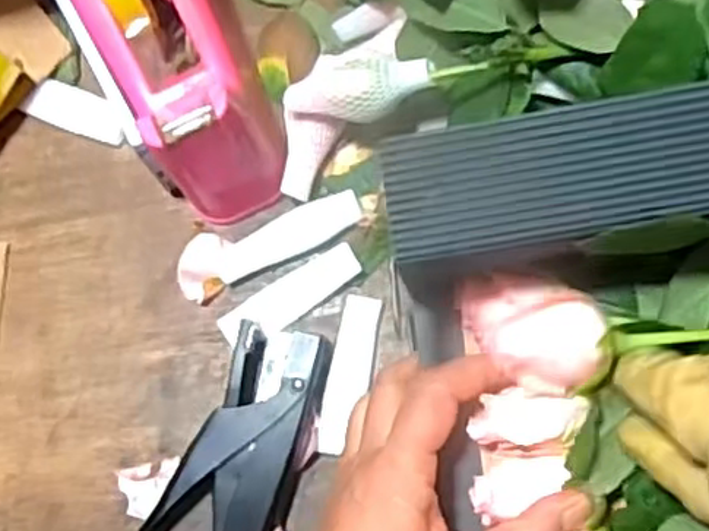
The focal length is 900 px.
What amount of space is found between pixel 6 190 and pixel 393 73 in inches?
9.78

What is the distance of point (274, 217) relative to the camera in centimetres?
52.5

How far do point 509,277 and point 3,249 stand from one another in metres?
0.321

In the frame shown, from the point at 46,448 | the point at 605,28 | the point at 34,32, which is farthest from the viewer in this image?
the point at 34,32

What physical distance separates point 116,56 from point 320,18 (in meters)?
0.126

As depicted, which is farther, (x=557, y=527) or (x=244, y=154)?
(x=244, y=154)

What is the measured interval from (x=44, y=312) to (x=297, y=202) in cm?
16.3

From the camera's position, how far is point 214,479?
19.13 inches

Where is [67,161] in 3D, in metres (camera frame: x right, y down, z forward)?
(-0.171, -0.061, 0.546)

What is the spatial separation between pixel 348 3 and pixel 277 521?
29.8 cm

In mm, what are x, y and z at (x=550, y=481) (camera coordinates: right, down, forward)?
(81, 90, 369)

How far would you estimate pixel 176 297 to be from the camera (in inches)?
20.90

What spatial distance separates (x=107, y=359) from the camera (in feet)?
1.731

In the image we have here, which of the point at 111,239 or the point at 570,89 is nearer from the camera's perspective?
the point at 570,89

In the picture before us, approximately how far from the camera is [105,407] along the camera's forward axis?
20.59 inches

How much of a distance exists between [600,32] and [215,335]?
0.864 ft

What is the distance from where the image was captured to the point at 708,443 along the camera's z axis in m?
0.303

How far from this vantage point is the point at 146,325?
0.530 meters

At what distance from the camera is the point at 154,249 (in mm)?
532

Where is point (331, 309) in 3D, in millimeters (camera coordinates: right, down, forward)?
(-14, 26, 518)

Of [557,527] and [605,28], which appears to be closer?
[557,527]

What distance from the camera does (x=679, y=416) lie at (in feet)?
1.031

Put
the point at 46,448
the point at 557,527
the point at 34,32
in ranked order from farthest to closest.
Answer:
the point at 34,32
the point at 46,448
the point at 557,527
